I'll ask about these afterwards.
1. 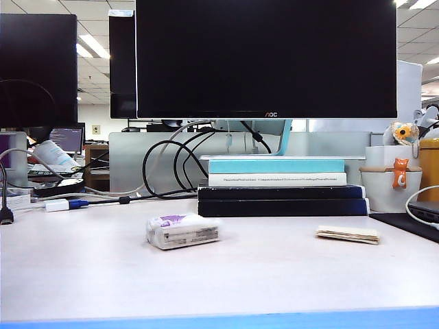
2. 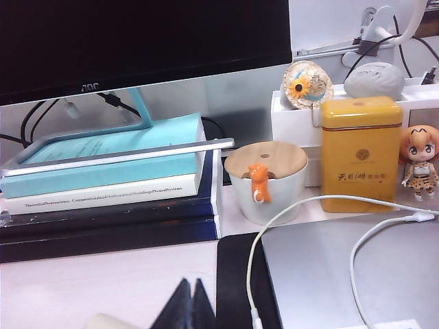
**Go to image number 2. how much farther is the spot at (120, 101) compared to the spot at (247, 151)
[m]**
0.104 metres.

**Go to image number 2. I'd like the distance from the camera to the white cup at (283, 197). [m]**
0.371 metres.

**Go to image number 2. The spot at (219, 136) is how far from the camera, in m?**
0.624 metres.

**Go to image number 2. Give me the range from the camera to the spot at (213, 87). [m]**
0.591 metres.

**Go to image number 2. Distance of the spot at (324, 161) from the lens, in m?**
0.381 metres.

